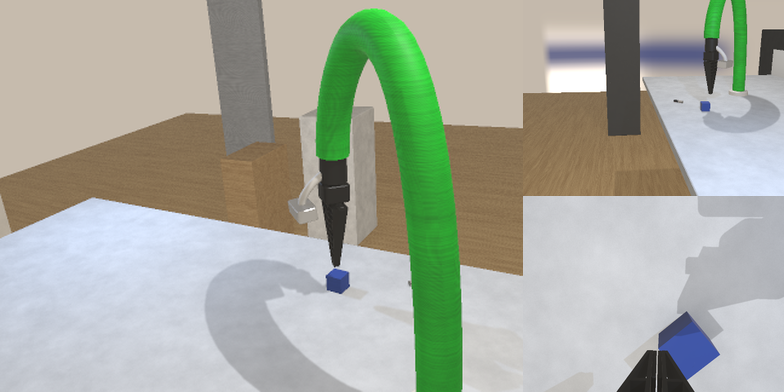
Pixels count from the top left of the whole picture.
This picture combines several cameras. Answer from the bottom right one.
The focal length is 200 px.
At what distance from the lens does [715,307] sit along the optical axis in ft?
0.558

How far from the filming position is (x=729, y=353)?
175mm

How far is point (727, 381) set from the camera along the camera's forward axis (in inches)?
7.06

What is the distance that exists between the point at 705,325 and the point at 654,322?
0.150ft

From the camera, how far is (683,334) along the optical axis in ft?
0.465

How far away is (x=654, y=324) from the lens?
0.573 feet

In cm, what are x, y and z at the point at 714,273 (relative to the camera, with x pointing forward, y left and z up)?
(16.6, -5.3, 1.8)

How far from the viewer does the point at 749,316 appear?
170 millimetres

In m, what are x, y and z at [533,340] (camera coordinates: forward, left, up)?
(0.181, 0.108, -0.042)

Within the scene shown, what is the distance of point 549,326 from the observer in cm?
17.9

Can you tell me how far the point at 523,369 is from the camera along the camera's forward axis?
0.186m
